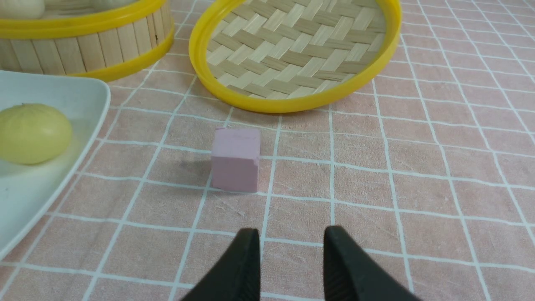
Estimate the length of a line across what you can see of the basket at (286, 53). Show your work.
Actual size: about 20.8 cm
Edge pixels: (190, 56), (391, 56)
Size in pixels = 391 - 190 = 201 px
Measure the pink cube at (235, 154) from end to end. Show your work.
Actual size: about 4.7 cm
Edge pixels: (233, 190), (237, 128)
Size in pixels = sqrt((237 - 233)^2 + (190 - 128)^2) = 62 px
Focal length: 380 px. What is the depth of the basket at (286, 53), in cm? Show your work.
Distance from the camera = focal length * actual size / size in pixels = 380 * 20.8 / 201 = 39.3 cm
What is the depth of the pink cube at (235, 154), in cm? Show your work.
Distance from the camera = focal length * actual size / size in pixels = 380 * 4.7 / 62 = 28.8 cm
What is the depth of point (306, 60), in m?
0.405
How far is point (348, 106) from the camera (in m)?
0.384
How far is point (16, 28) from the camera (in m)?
0.332
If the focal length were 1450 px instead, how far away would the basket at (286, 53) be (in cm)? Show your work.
Distance from the camera = focal length * actual size / size in pixels = 1450 * 20.8 / 201 = 150.0 cm
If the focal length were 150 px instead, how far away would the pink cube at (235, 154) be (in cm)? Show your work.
Distance from the camera = focal length * actual size / size in pixels = 150 * 4.7 / 62 = 11.4 cm
